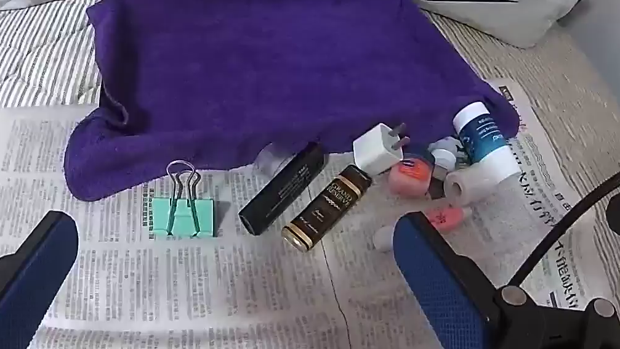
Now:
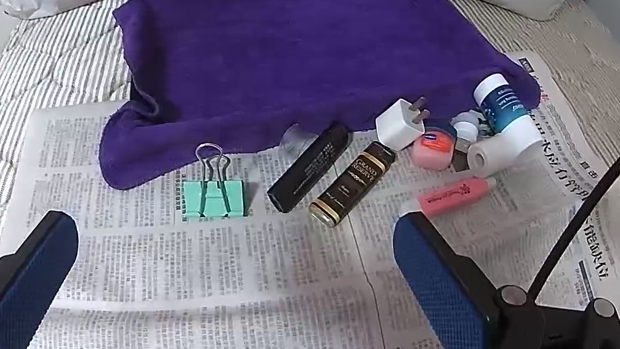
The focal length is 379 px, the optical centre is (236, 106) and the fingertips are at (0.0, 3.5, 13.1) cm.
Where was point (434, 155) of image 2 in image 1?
[411, 182]
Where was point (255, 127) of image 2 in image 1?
[229, 142]
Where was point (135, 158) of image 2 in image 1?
[103, 169]
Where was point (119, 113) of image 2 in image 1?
[87, 120]
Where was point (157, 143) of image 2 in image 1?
[126, 155]
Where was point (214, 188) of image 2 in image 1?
[183, 207]
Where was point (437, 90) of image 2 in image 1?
[418, 115]
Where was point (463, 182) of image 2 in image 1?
[439, 211]
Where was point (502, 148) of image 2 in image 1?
[479, 178]
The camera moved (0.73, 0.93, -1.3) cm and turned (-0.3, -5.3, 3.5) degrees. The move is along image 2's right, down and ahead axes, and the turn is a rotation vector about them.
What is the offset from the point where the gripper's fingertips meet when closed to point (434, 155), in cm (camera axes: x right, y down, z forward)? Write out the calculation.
In image 1: (411, 182)
Lens distortion: too large to triangulate
Depth ≈ 25.6 cm
Right of the camera ≈ 14.9 cm
Down from the camera ≈ 3.7 cm
From the fingertips = (right, down, depth) − fingertips = (14.9, 3.7, 25.6) − (0.0, 3.5, 13.1) = (14.9, 0.2, 12.5) cm
Would closing now pinch that exact spot? no
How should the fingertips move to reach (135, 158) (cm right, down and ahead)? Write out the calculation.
In image 1: (103, 169)
Lens distortion: too large to triangulate
Depth ≈ 27.0 cm
Right of the camera ≈ -7.4 cm
Down from the camera ≈ 3.9 cm
From the fingertips = (right, down, depth) − fingertips = (-7.4, 3.9, 27.0) − (0.0, 3.5, 13.1) = (-7.4, 0.4, 13.9) cm
Would closing now pinch that exact spot? no
